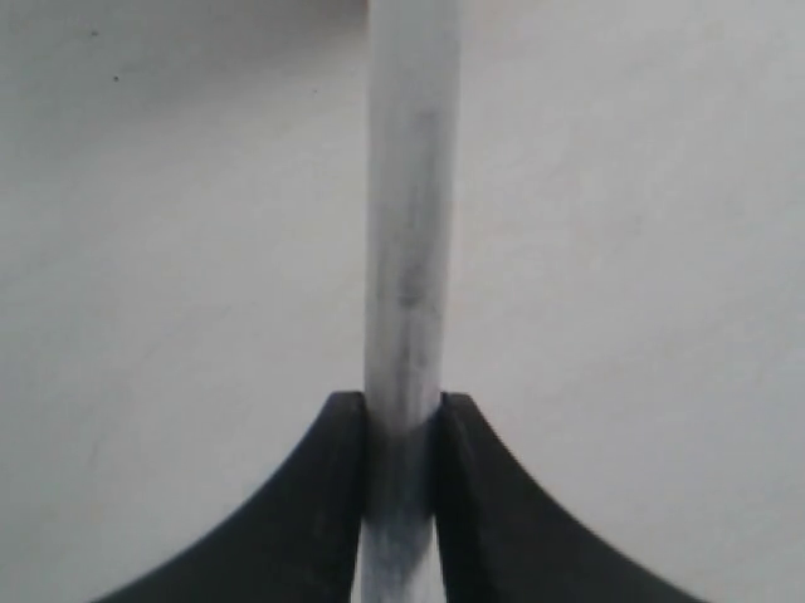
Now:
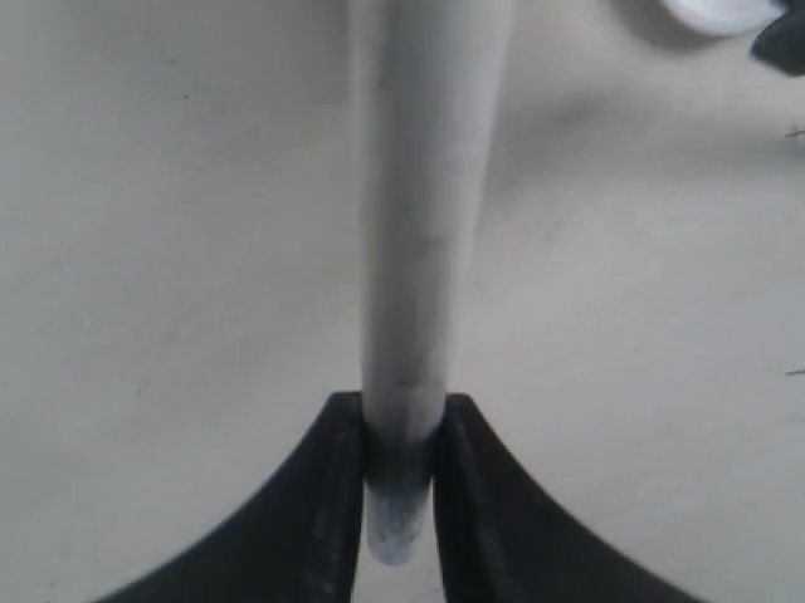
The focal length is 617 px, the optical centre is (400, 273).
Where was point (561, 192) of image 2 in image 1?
[640, 175]
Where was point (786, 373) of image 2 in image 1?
out of view
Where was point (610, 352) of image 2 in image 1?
[714, 390]
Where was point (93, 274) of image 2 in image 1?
[23, 314]
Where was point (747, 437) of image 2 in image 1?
out of view
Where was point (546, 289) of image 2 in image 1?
[622, 309]
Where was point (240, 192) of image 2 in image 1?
[202, 198]
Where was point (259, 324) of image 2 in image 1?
[239, 370]
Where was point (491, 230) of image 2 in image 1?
[542, 232]
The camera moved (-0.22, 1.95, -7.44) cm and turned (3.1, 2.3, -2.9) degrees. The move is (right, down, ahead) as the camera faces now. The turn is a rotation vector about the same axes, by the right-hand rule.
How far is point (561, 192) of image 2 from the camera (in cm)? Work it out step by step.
Same point in image 1: (640, 175)
Lens distortion: small
Corrected for the turn = (640, 175) rotated by (-3.1, -2.3, 2.9) degrees = (614, 221)
Shift in x = 614 − 561 = 53 px
Pixels from centre = 614 − 400 = 214 px
Depth = (focal length × move right − pixels from centre × move ahead) ÷ shift = (617 × (-0.22) − 214 × (-7.44)) ÷ 53 = (-135.74 − (-1592.16)) ÷ 53 = 1456.42 ÷ 53 = 27.5 cm
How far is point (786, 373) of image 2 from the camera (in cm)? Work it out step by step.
Same point in image 1: out of view, so can't triangulate
Depth ≈ 28.0 cm
